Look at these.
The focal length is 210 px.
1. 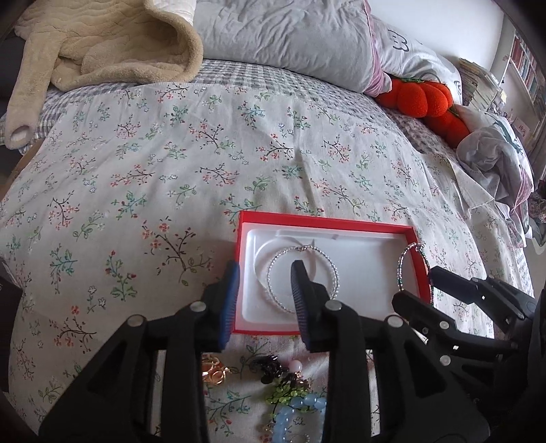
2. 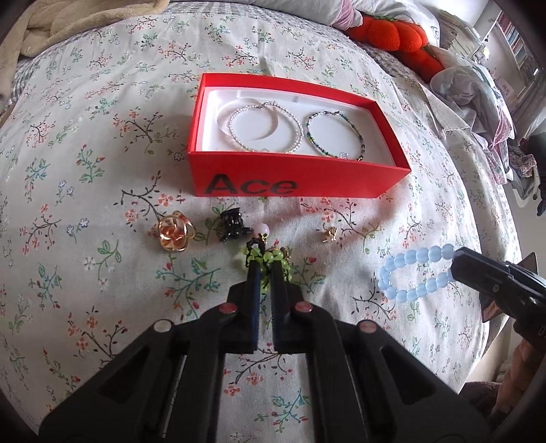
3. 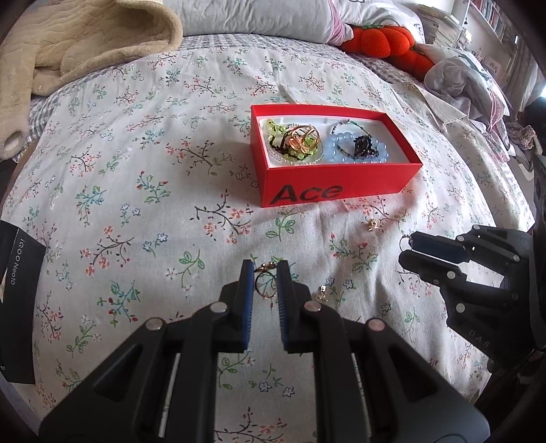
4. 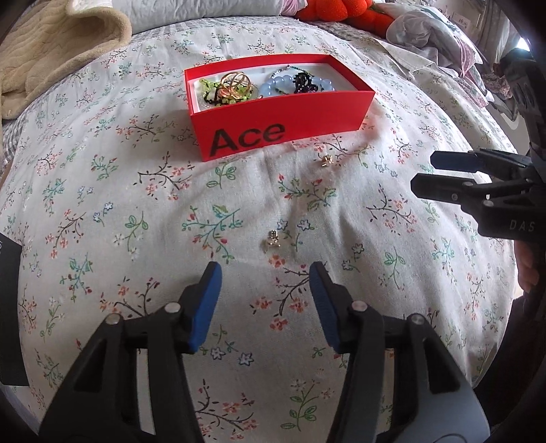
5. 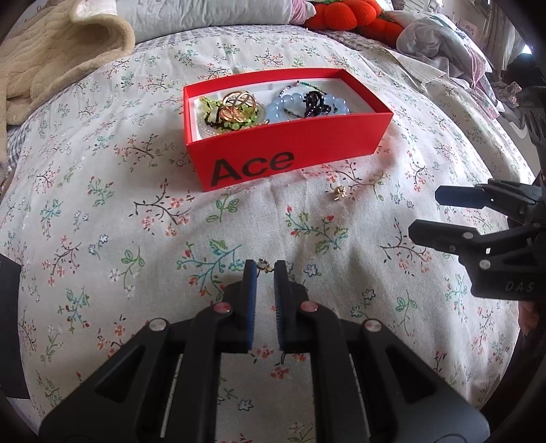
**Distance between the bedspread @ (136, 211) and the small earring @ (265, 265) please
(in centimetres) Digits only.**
11.4

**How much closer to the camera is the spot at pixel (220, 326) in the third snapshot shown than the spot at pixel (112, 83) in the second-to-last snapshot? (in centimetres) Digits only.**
19.8

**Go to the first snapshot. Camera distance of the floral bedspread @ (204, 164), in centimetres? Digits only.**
27.5

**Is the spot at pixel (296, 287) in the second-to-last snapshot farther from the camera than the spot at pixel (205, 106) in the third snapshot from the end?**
no

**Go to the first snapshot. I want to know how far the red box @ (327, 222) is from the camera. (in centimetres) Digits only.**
17.1

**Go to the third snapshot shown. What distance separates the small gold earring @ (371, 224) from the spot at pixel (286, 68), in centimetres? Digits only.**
34.5

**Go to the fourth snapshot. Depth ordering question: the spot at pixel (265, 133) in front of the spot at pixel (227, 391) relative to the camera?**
no

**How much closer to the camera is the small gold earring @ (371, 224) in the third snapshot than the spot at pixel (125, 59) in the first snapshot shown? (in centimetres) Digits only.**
17.7

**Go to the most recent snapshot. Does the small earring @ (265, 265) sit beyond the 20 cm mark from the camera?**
no

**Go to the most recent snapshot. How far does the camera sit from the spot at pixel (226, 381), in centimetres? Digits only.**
9.6

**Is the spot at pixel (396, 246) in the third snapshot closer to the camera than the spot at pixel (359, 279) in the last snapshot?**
no

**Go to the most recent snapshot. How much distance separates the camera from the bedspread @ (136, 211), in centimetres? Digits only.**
15.3

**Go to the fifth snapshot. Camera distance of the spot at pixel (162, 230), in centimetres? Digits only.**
14.8

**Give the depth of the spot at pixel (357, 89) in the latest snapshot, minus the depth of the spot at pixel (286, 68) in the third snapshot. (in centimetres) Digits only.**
-16.8

